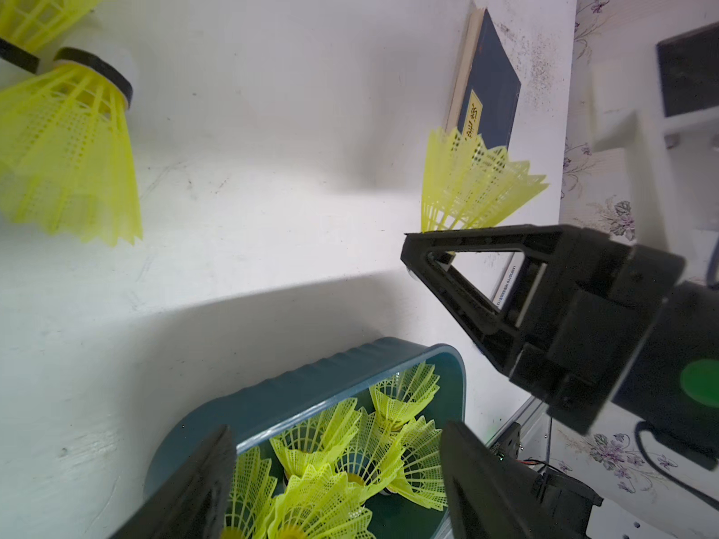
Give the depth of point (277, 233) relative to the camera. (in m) 0.198 m.
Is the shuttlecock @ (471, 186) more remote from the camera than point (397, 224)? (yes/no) No.
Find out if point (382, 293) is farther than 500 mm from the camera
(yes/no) No.
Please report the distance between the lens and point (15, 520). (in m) 0.128 m.
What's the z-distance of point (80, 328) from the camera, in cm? 13.5 cm.
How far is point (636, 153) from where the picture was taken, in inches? 5.2 in.
